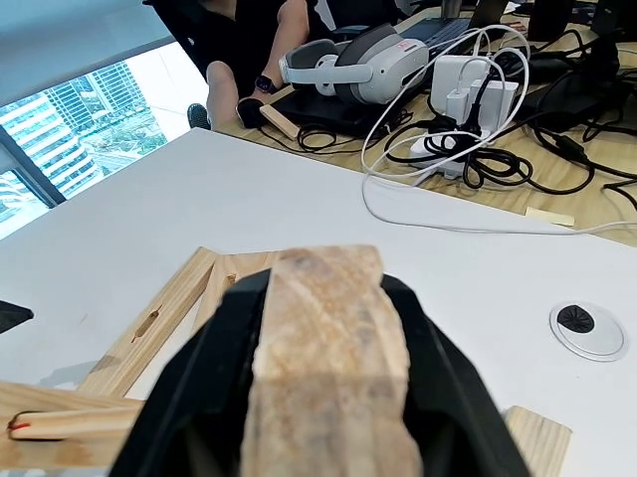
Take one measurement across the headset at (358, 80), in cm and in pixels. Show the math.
Physical span ≈ 10.4 cm
Opposite edges: (350, 41), (364, 103)
Apparent span = √((364 - 350)² + (103 - 41)²) = 64 px
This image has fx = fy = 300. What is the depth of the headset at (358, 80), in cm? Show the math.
Depth = focal length × physical span / apparent span = 300 × 10.4 / 64 = 48.8 cm
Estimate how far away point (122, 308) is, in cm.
32.5
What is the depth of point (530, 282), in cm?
26.3
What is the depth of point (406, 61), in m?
0.503
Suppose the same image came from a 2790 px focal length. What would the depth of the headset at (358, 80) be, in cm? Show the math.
Depth = focal length × physical span / apparent span = 2790 × 10.4 / 64 = 453.4 cm
